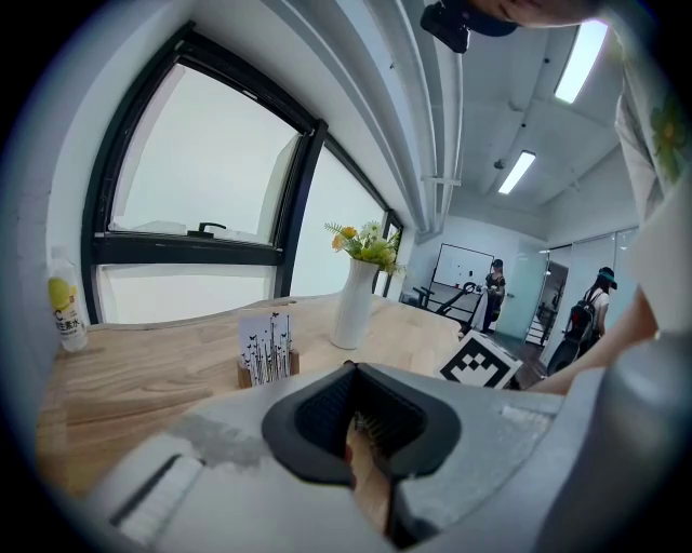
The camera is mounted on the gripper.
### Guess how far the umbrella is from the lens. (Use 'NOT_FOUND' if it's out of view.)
NOT_FOUND

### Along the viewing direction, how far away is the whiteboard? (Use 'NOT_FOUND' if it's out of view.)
Its depth is about 2.79 m.

